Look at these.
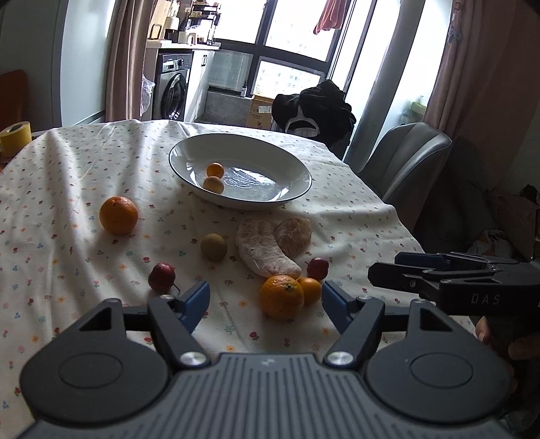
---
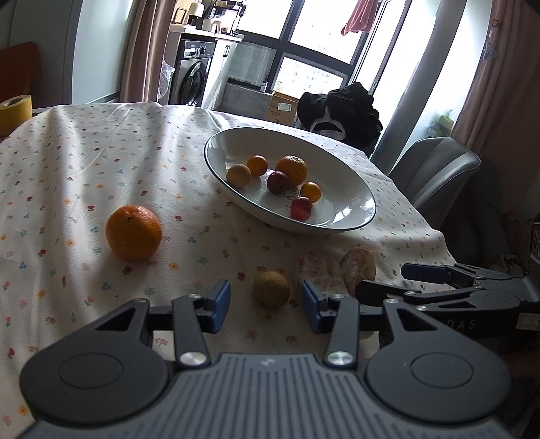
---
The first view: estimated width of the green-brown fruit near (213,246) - 28 mm
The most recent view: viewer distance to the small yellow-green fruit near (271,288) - 173 mm
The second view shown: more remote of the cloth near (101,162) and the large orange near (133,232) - the cloth
